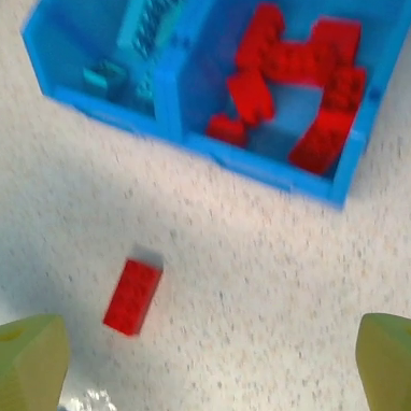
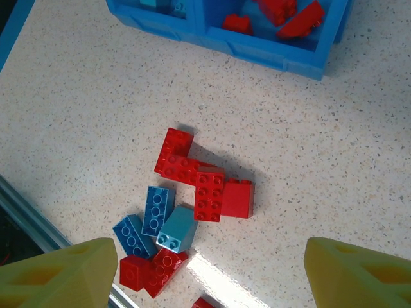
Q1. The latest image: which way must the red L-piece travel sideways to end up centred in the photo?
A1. left

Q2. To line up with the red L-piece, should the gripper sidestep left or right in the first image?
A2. left

